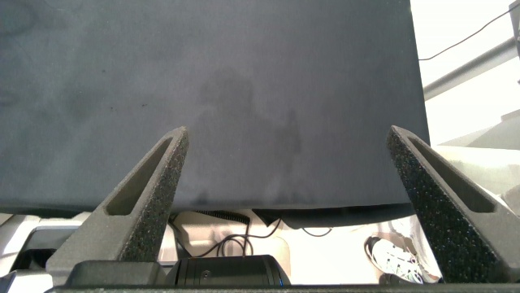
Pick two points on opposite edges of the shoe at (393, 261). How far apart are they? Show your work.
Real size ≈ 11.2 cm
Endpoints: (388, 273), (401, 248)
Size in the image = √((401 - 388)² + (273 - 248)²) = 28 px
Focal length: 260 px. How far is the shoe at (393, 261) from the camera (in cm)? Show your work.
Distance from the camera = focal length × real size / size in the image = 260 × 11.2 / 28 = 104.0 cm
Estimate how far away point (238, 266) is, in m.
0.186
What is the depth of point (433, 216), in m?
0.089
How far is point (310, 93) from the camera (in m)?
0.337
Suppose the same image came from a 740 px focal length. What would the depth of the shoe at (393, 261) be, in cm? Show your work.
Distance from the camera = focal length × real size / size in the image = 740 × 11.2 / 28 = 296.0 cm
